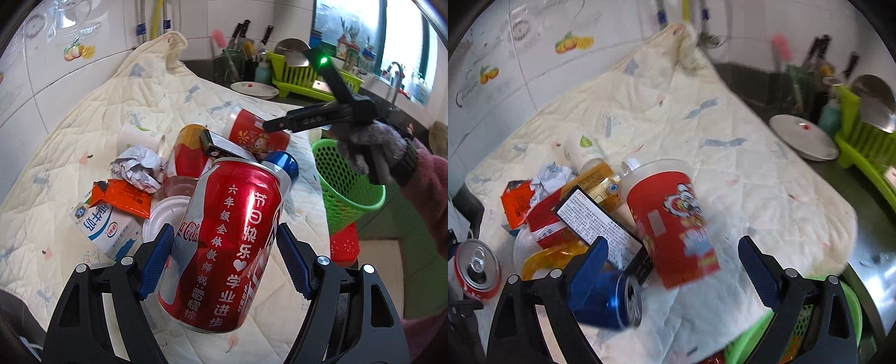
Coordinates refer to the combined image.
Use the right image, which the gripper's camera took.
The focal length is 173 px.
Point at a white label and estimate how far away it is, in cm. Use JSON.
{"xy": [599, 223], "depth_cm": 16.9}
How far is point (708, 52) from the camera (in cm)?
42.3
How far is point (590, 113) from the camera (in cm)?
34.0
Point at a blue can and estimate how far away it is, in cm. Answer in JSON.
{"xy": [615, 302], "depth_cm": 10.9}
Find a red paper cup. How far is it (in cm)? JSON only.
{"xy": [672, 223], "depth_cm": 14.4}
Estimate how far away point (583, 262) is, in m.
0.079
